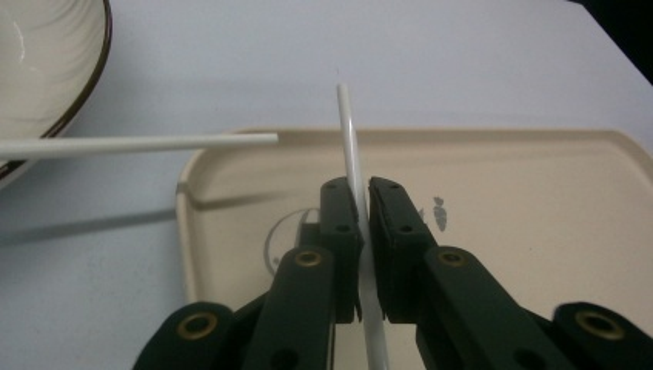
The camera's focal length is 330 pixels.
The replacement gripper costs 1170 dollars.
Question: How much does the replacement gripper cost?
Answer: 1170 dollars

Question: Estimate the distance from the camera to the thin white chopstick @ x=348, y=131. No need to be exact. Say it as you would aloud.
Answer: one hundred eighteen millimetres

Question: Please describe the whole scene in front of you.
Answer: A pale surface holds a beige tray with some grey printed markings, and part of a cream dish with a dark rim shows at the upper left. My black gripper jaws are closed around a thin white stick over the tray. A second white stick extends in from the left edge, and a shadow falls below it.

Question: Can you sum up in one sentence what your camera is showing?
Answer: My dark gripper is holding a thin white stick above a beige tray, with another white stick and part of a dish off to the left.

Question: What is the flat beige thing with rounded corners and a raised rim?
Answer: It looks like a tray.

